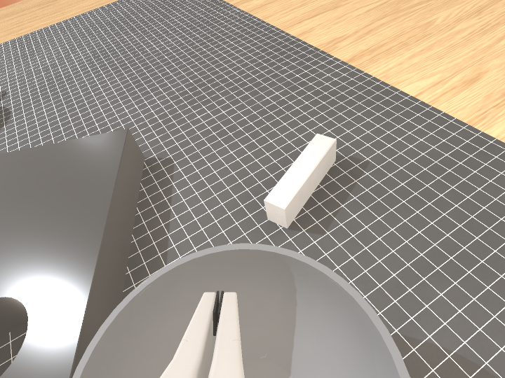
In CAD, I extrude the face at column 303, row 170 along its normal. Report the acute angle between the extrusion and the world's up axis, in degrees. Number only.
0
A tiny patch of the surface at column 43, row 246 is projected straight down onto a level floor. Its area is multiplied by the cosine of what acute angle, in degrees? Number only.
0
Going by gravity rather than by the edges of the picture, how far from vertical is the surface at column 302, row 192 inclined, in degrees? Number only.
1
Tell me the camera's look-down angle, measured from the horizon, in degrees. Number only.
48
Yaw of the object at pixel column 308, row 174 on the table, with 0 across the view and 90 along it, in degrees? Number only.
55
